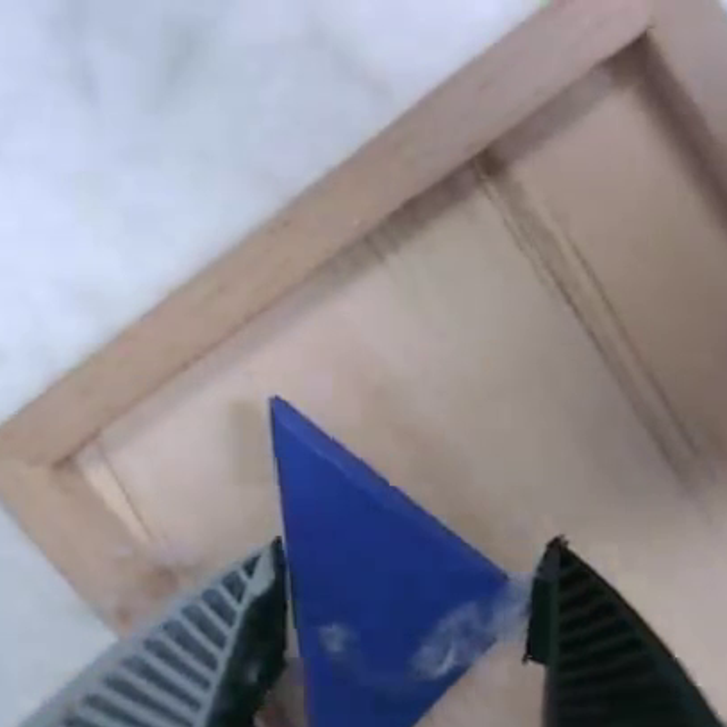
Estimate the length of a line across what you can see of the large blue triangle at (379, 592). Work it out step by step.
True size ≈ 3.2 cm
Endpoints: (294, 603), (505, 577)
Size in the image = √((505 - 294)² + (603 - 577)²) = 213 px
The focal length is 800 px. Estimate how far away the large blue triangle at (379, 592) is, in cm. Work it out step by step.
Depth = focal length · true size / size in the image = 800 · 3.2 / 213 = 12.0 cm
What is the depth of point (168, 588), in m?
0.139
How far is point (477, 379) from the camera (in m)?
0.129
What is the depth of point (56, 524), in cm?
13.6
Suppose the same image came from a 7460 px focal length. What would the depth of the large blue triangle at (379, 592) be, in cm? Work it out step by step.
Depth = focal length · true size / size in the image = 7460 · 3.2 / 213 = 112.1 cm
